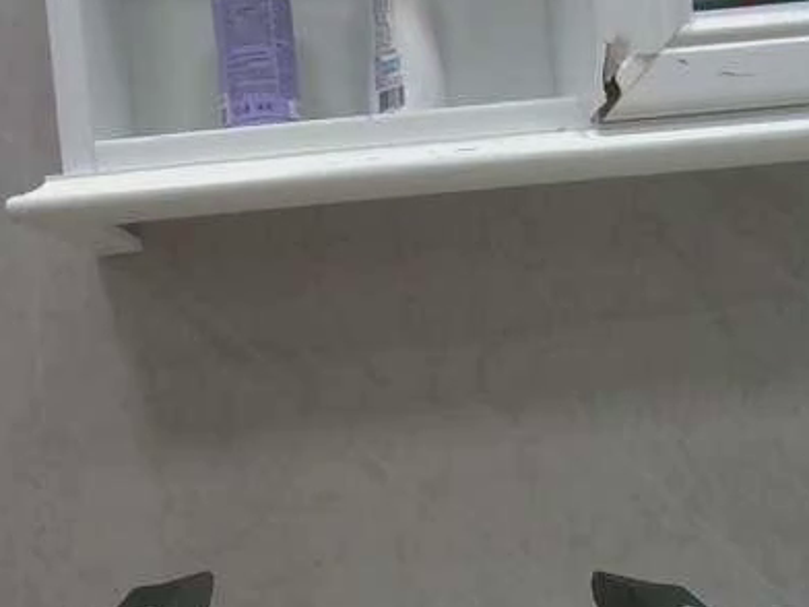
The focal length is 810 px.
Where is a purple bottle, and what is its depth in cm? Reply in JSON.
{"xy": [254, 23], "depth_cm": 43.9}
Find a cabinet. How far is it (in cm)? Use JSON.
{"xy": [318, 153], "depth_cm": 41.1}
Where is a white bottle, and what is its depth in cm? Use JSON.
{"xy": [403, 9], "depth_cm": 46.5}
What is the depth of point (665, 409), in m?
0.526
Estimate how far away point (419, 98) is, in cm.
46.4
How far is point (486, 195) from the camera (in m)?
0.522
